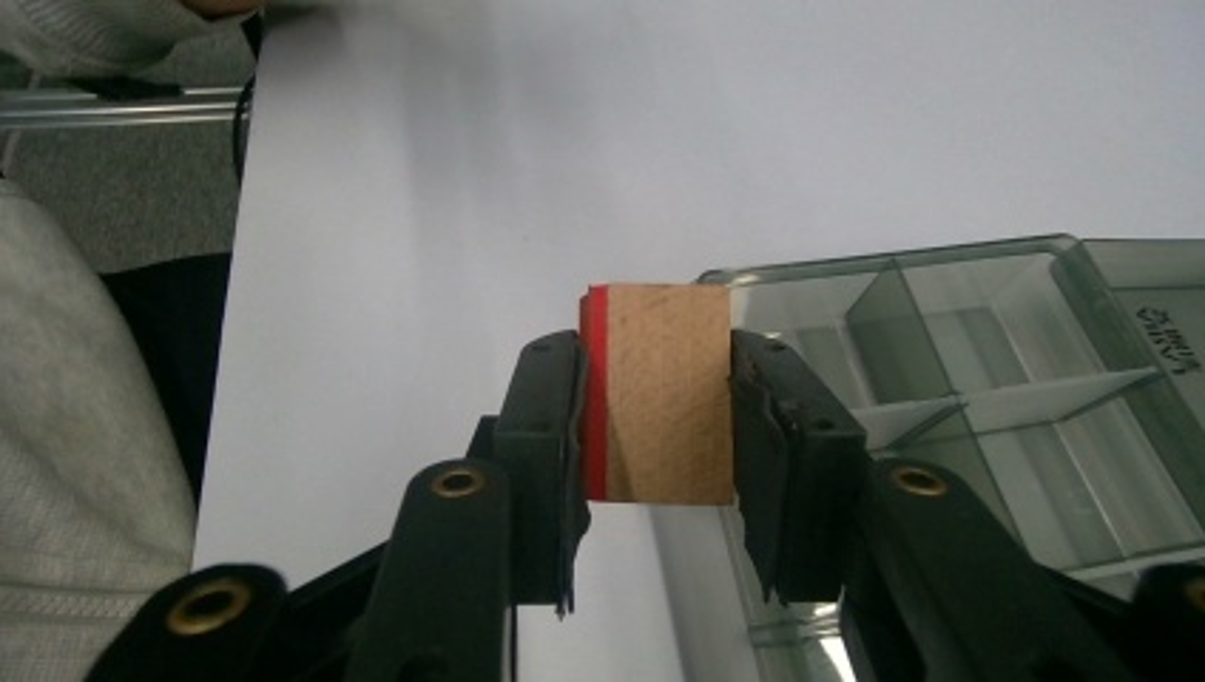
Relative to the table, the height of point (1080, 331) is 2.7 centimetres.
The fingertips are 8.9 centimetres off the table.
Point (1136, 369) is 4.2 centimetres above the table.
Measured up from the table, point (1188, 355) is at 1.7 centimetres.
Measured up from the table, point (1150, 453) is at 2.3 centimetres.
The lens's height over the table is 19.1 centimetres.
